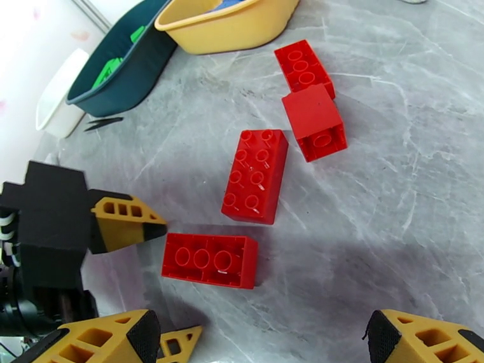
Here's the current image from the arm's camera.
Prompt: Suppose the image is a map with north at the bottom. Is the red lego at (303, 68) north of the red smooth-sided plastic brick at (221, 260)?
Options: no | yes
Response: no

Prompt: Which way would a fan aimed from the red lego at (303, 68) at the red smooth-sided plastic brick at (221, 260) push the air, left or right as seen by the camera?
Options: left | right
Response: left

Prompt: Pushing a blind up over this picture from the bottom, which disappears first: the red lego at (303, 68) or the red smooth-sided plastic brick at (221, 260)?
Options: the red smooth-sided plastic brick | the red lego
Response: the red smooth-sided plastic brick

